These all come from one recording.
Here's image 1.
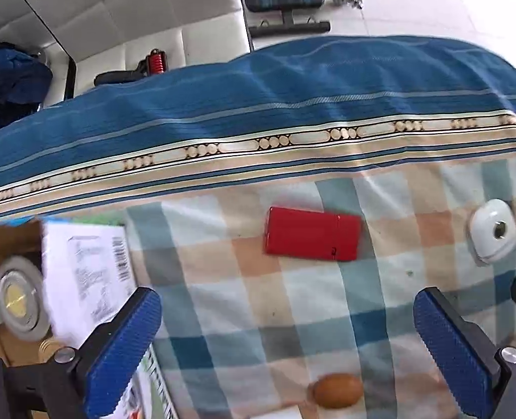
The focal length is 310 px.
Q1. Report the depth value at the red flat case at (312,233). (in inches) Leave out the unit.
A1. 8.6

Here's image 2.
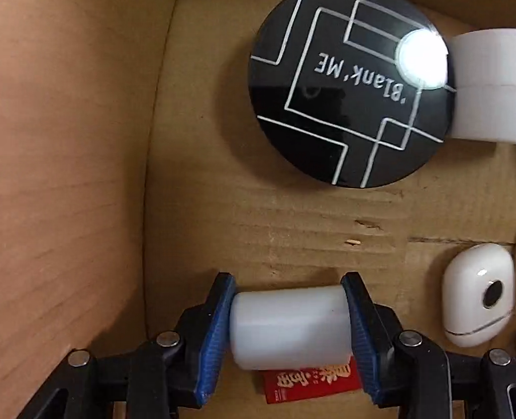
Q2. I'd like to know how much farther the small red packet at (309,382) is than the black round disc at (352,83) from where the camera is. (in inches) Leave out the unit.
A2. 1.4

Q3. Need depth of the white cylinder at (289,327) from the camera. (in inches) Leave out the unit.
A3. 3.9

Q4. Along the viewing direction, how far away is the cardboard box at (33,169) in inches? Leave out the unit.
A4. 2.1

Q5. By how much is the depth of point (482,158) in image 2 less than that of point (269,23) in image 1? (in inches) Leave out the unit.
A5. 34.2

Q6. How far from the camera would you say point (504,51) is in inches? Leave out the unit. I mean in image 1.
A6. 38.0

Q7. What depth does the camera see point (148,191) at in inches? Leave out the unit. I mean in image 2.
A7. 4.8

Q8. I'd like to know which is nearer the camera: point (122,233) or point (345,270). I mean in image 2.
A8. point (122,233)

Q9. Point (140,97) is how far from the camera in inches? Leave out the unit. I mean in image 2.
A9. 4.0

